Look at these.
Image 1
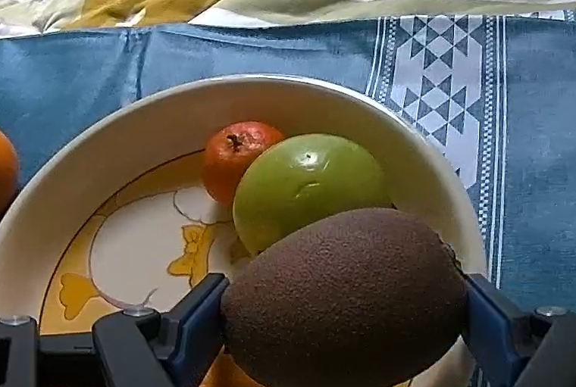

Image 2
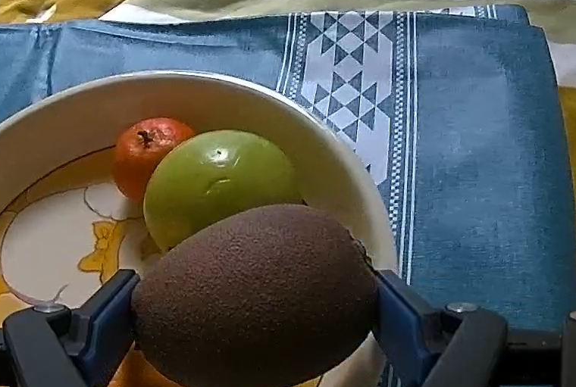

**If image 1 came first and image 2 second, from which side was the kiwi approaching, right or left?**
right

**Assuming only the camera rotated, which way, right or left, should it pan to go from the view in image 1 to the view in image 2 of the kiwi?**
right

